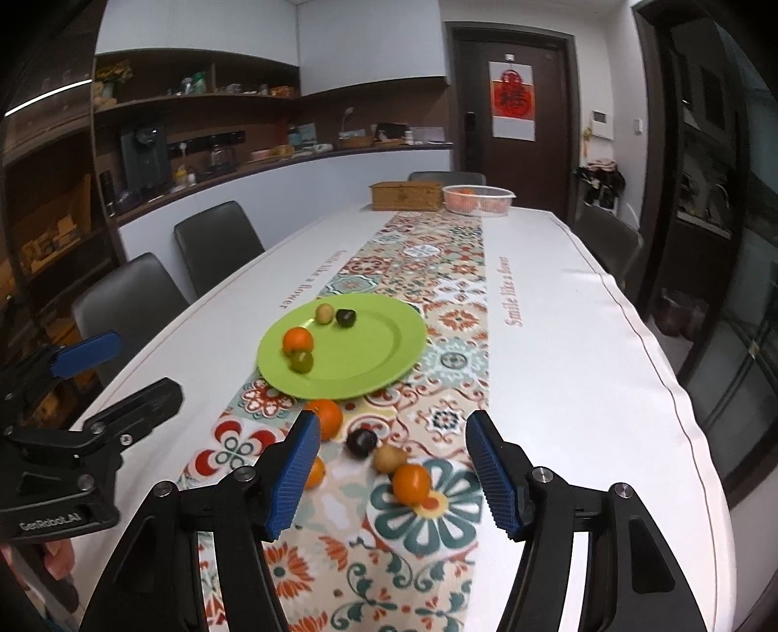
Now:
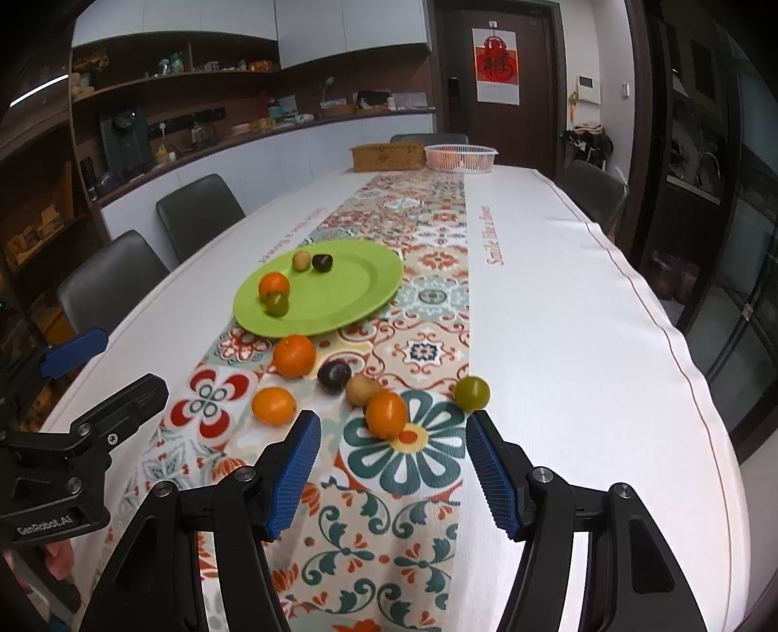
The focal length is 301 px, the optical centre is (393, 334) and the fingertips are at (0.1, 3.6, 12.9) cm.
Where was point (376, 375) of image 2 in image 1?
[400, 441]
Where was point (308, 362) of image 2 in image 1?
[334, 425]
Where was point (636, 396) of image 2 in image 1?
[639, 461]
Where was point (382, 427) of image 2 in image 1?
[407, 494]
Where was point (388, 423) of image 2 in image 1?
[414, 493]
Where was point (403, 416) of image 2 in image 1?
[426, 485]
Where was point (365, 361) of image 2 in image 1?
[390, 427]
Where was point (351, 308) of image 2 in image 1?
[376, 371]
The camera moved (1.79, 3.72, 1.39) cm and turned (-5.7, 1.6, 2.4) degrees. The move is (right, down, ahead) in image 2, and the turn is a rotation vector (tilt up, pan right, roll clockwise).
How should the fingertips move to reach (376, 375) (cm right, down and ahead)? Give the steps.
Same point in image 1: (400, 441)
Lens distortion: too large to triangulate
Depth by eye ≈ 26.2 cm
Right of the camera = (x − centre x) × depth / focal length = (376 − 393) × 26.2 / 301 = -1.5 cm
Down from the camera = (y − centre y) × depth / focal length = (375 − 334) × 26.2 / 301 = 3.6 cm
From the fingertips = (right, down, depth) − fingertips = (-1.5, 3.6, 26.2) − (0.1, 3.6, 12.9) = (-1.6, 0.0, 13.3) cm
Is that point where the fingertips would close? no
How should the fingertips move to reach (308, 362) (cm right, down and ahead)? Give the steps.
Same point in image 1: (334, 425)
Lens distortion: too large to triangulate
Depth by eye ≈ 25.7 cm
Right of the camera ≈ -7.6 cm
Down from the camera ≈ 2.5 cm
From the fingertips = (right, down, depth) − fingertips = (-7.6, 2.5, 25.7) − (0.1, 3.6, 12.9) = (-7.7, -1.1, 12.8) cm
Is that point where the fingertips would close? no
